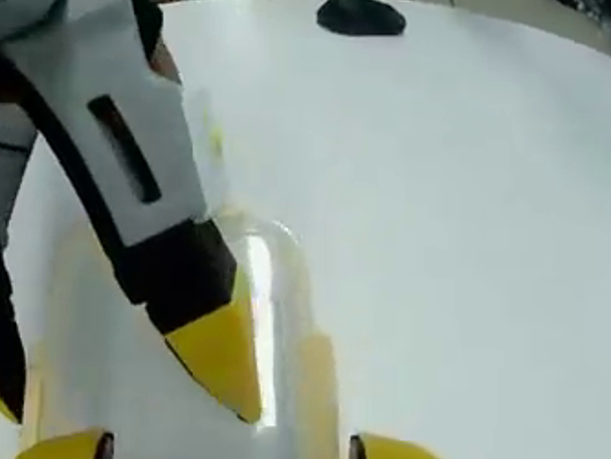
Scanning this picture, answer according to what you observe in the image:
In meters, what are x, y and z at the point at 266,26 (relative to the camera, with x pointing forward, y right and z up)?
(0.389, -0.033, 0.227)

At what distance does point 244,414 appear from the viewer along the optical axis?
106 millimetres

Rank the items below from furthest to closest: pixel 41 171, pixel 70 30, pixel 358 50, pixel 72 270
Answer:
pixel 358 50 → pixel 41 171 → pixel 72 270 → pixel 70 30

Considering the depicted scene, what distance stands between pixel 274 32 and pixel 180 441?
1.279ft

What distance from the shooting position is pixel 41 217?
9.32 inches

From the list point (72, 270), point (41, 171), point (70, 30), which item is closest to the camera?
point (70, 30)

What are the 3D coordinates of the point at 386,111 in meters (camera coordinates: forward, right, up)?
(0.324, 0.074, 0.103)

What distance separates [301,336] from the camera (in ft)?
0.698

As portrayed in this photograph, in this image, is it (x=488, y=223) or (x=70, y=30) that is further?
(x=488, y=223)

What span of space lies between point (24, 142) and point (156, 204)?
0.311 m

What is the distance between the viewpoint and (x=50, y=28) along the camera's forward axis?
63 millimetres

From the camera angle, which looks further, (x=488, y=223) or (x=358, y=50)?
(x=358, y=50)

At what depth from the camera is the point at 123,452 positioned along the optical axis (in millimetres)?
165

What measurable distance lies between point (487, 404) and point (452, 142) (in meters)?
0.210

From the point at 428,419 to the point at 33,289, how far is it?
26.0cm

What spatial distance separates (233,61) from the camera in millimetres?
346

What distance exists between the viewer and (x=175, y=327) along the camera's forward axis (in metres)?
0.090

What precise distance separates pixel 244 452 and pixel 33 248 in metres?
0.198

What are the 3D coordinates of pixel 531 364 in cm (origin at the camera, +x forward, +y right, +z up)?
(21.6, 15.6, -8.5)

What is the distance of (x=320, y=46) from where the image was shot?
37.3 cm

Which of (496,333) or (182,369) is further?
(496,333)

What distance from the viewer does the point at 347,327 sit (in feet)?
0.718

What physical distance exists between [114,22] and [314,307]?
0.610 feet
